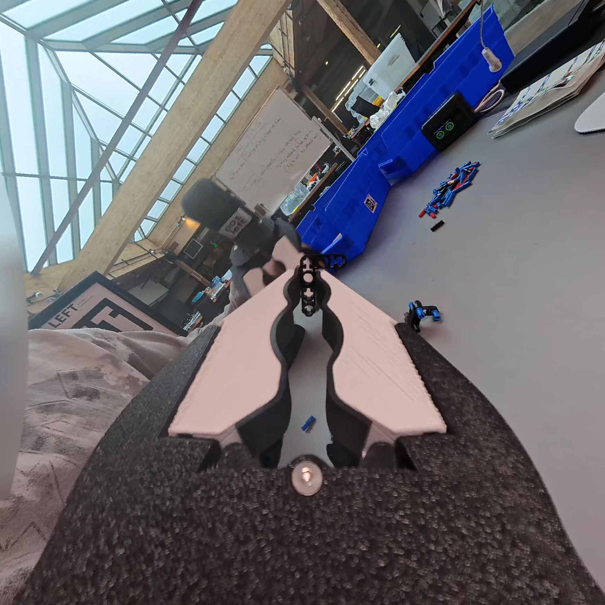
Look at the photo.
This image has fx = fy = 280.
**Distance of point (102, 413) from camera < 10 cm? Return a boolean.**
False

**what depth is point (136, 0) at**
469.1 cm

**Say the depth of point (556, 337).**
14.5 cm

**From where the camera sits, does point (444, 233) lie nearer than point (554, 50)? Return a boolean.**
True

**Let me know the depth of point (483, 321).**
19.0 cm

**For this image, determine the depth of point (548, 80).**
32.3 cm

